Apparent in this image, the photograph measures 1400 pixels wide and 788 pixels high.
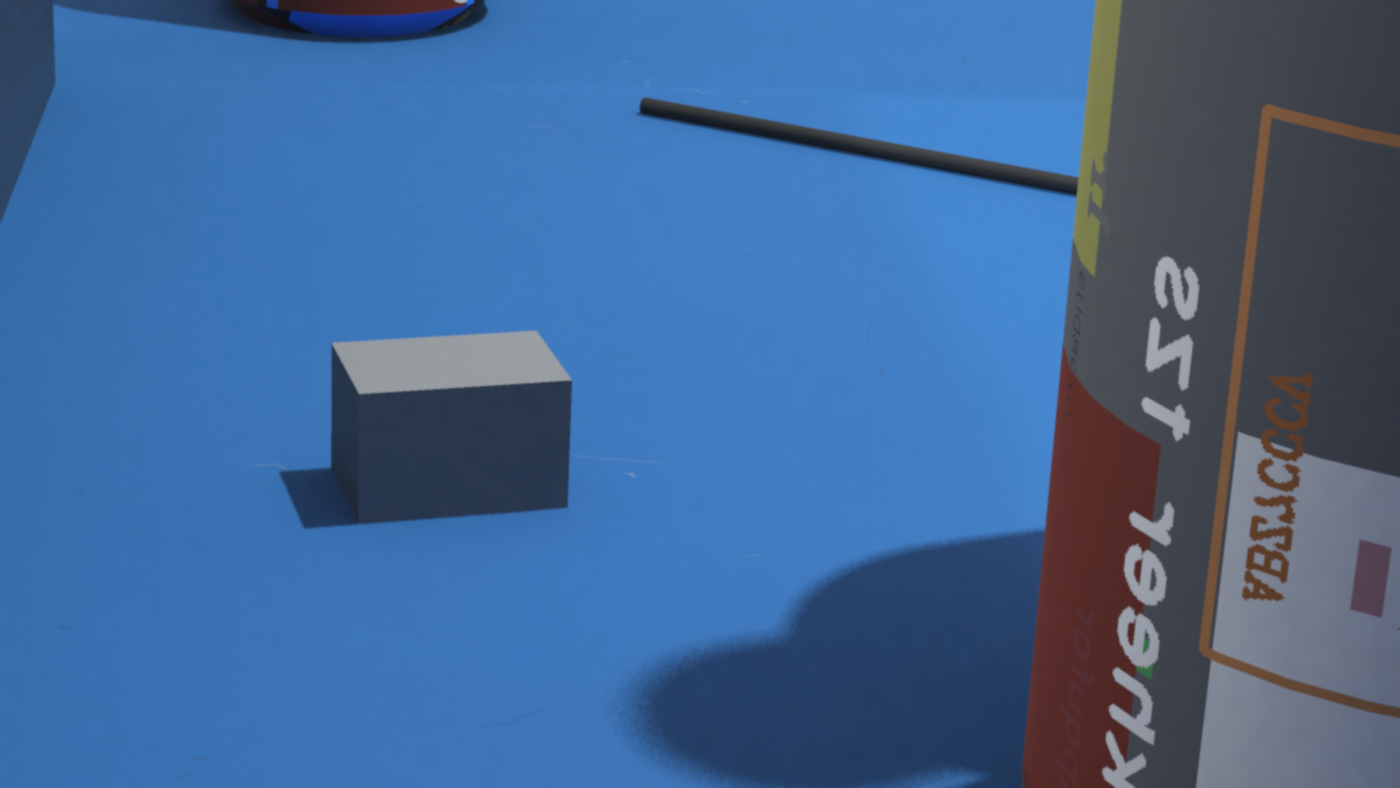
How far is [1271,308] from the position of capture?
26.3 centimetres

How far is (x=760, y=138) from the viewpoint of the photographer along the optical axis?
571mm

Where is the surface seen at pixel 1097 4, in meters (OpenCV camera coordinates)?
(0.037, -0.037, 0.287)

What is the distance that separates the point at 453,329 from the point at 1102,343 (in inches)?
7.75

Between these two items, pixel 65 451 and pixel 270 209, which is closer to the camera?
pixel 65 451

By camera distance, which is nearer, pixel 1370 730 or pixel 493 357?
pixel 1370 730

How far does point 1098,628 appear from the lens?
29.0 cm

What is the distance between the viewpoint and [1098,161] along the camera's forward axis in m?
0.284

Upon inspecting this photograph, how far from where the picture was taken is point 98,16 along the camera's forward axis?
2.074ft

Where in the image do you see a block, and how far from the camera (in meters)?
(450, 426), 0.395 meters

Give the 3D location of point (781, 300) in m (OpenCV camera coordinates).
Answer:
(0.013, -0.015, 0.486)

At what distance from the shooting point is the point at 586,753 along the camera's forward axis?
1.116 feet

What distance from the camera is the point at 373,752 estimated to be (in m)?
0.338

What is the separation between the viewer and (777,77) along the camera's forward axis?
2.008ft

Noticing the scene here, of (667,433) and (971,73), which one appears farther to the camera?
(971,73)

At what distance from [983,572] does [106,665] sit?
112 millimetres

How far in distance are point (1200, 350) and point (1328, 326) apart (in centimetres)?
1.4

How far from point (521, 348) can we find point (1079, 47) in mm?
269
